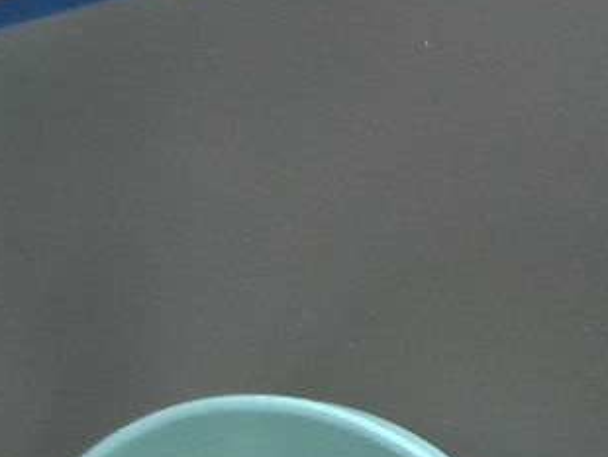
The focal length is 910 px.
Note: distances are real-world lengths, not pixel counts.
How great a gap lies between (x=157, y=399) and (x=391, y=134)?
10.1cm

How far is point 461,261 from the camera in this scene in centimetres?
23.7

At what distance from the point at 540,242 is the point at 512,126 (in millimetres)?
31

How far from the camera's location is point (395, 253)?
244 mm

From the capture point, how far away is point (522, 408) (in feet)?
0.76

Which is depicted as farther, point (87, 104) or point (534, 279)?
point (87, 104)

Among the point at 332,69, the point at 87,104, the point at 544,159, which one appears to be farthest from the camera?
the point at 87,104

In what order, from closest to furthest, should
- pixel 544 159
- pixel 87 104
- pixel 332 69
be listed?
pixel 544 159
pixel 332 69
pixel 87 104

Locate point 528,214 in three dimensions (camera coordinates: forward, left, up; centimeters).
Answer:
(23.1, -5.8, 0.3)

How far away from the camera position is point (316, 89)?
0.25m

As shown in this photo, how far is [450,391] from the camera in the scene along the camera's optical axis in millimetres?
238

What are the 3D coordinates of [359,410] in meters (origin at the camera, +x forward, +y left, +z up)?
(0.247, -0.015, -0.049)

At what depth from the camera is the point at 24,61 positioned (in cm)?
28.7

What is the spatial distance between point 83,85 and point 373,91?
91 mm

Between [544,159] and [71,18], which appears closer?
[544,159]

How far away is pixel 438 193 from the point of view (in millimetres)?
240

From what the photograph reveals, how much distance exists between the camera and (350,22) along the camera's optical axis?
24.9cm

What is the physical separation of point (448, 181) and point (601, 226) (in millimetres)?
41

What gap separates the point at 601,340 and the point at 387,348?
0.06 m

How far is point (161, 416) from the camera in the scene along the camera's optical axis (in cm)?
21.5

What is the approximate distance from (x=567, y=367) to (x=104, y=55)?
161 mm

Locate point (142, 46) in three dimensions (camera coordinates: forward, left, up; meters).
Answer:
(0.272, 0.048, 0.054)
